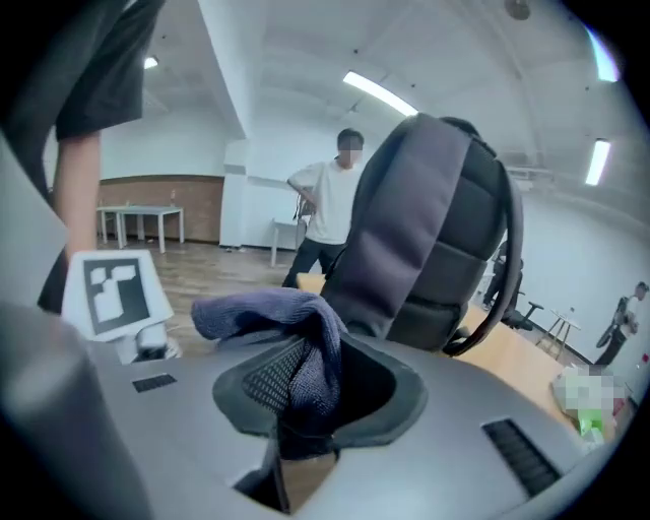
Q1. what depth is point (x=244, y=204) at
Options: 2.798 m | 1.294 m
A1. 2.798 m

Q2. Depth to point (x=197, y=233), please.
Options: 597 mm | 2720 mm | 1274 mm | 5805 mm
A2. 2720 mm

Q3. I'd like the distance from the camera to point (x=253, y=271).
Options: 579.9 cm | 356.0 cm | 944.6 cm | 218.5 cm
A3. 218.5 cm

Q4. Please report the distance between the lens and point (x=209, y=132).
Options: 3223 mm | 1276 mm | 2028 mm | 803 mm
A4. 2028 mm

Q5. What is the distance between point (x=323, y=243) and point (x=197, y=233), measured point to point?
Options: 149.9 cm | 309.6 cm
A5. 309.6 cm

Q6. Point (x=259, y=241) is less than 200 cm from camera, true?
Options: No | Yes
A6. No

